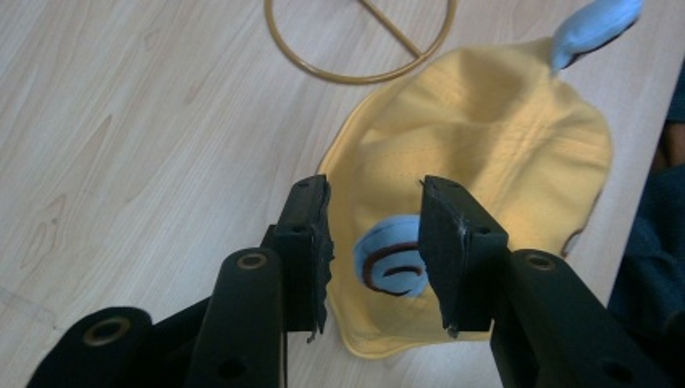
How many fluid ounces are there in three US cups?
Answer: There are 24 US fluid ounces in three US cups.
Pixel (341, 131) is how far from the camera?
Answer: Around 27.1 cm.
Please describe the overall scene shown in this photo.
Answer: The photo looks down on a pale wood-grain surface, where a yellow fabric item with a blue protruding piece and a blue patch bearing a dark swirl is lying. Two dark gripper jaws extend from the bottom of the view, and a looped tan cord or ring-like object is visible near the top. Some dark blue material appears at the right edge.
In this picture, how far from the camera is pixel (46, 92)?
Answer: Somewhere near 29.5 cm.
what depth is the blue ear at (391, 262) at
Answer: Roughly 14.3 cm from the viewpoint.
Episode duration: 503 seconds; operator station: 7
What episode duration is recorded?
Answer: The recorded episode duration is 503 seconds.
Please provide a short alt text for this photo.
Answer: A dark two-jawed gripper is positioned over a soft yellow fabric item with blue details.
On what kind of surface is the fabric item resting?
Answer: The fabric item is resting on a light surface with a wood-grain pattern.
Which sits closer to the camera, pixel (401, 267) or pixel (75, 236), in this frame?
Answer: Pixel (401, 267), I think.
